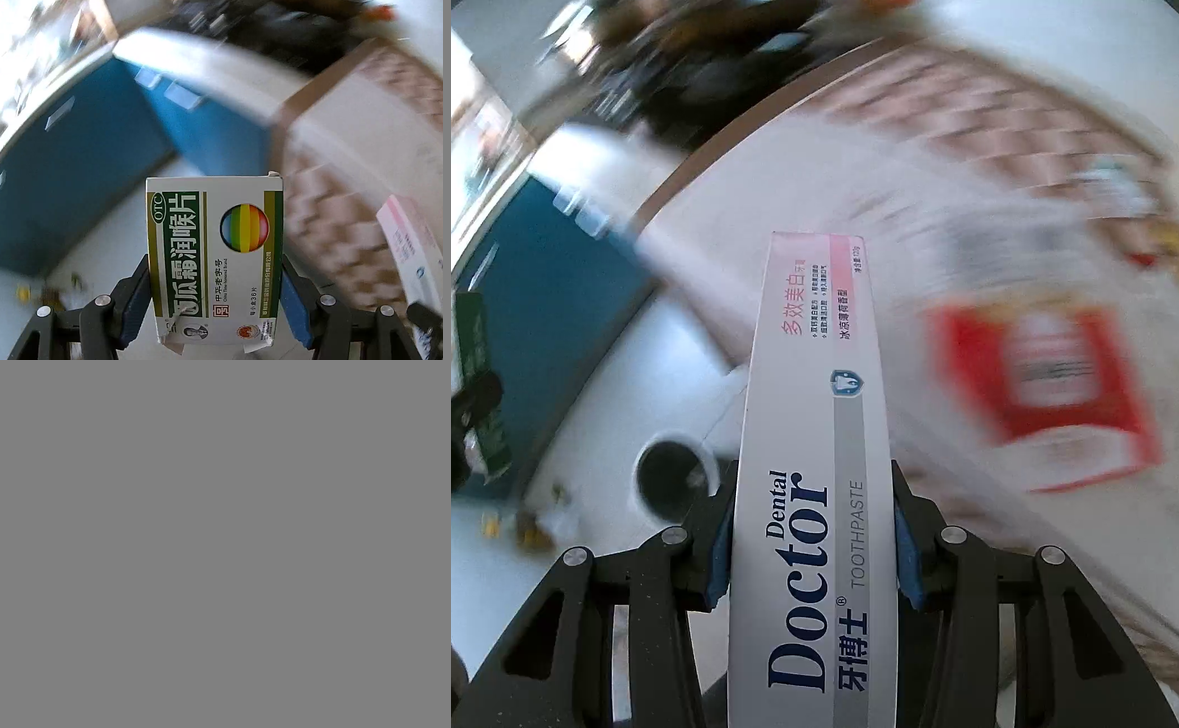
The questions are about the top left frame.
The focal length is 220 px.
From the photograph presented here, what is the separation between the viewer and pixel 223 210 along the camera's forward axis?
3.83 inches

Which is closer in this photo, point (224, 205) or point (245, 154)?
point (224, 205)

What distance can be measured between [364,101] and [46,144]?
1015mm

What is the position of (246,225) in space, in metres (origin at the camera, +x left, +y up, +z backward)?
(-0.011, -0.021, -0.097)

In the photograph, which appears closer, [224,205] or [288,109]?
[224,205]

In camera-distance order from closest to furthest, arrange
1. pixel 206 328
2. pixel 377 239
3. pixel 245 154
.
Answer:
1. pixel 206 328
2. pixel 377 239
3. pixel 245 154

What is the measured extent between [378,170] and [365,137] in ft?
0.175

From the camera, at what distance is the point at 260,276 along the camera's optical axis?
9.4cm

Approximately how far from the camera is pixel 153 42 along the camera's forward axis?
530mm

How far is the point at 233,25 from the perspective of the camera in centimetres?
47.7

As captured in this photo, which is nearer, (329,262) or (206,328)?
(206,328)

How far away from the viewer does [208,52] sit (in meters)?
0.423

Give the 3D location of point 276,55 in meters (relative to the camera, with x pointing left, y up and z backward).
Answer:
(-0.113, 0.255, -0.375)

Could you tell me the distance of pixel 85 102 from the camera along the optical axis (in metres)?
0.696

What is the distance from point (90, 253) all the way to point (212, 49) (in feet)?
4.019

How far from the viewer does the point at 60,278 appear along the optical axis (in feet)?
3.262

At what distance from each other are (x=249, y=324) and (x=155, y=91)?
2.469ft

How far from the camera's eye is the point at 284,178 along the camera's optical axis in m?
0.361

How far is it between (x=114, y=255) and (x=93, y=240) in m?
0.208

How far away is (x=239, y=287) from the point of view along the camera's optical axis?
9.3 cm

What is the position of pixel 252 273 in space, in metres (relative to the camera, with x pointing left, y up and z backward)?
(-0.015, -0.044, -0.094)

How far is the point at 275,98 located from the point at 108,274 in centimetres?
115.8

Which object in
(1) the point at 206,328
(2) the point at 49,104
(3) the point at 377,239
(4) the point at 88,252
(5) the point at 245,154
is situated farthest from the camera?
(4) the point at 88,252
